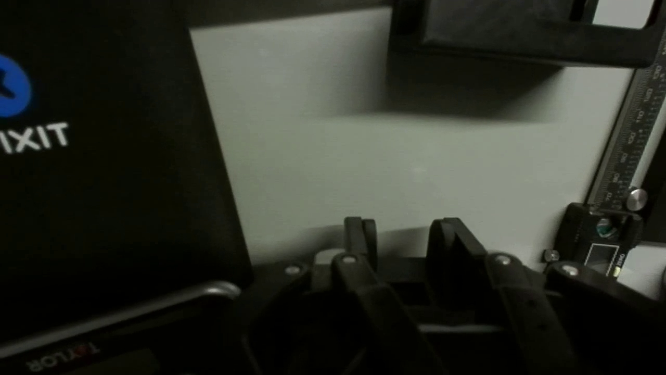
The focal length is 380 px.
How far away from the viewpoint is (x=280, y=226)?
182 millimetres

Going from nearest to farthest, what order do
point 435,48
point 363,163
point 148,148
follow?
point 435,48
point 148,148
point 363,163

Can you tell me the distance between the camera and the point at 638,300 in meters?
0.10

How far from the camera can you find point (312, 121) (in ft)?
0.55

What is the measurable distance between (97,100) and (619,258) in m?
0.24

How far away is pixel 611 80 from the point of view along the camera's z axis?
0.565ft

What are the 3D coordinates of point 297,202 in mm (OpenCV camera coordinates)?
(-17, 6, 179)

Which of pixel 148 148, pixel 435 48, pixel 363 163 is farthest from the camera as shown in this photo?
pixel 363 163

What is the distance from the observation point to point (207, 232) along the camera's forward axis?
0.524 ft

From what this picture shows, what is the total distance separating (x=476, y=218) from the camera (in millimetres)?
191

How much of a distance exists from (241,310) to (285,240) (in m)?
0.09

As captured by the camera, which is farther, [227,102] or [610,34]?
[227,102]

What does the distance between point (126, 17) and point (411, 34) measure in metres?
0.10

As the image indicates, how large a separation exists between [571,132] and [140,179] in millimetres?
190

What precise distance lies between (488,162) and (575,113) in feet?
0.14

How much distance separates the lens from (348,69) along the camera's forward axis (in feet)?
0.52

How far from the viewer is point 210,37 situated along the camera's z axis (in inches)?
5.91

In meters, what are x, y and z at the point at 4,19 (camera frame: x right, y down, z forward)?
(-0.103, -0.053, 0.119)

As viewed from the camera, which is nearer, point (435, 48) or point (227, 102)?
point (435, 48)

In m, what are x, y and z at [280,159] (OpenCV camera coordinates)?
(-0.024, -0.013, 0.170)

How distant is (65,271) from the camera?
15.3cm

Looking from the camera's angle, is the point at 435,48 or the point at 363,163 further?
the point at 363,163

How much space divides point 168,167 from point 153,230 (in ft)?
0.09
